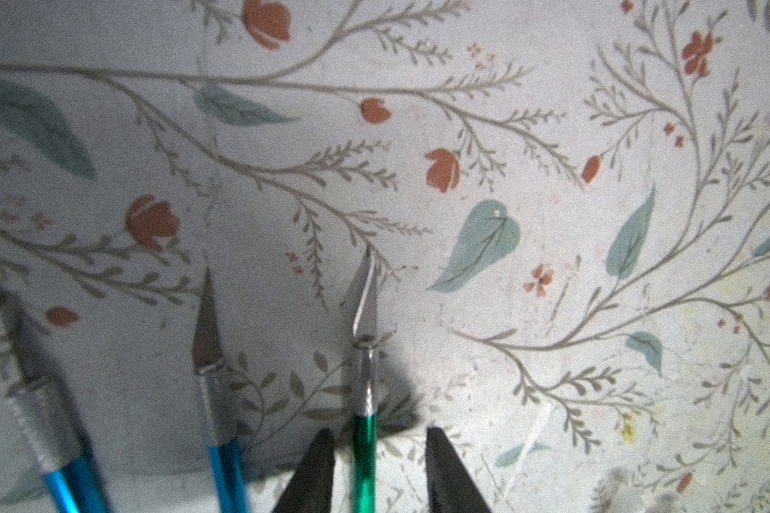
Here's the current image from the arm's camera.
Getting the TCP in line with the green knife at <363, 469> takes 0.2 inches left and 0.3 inches down.
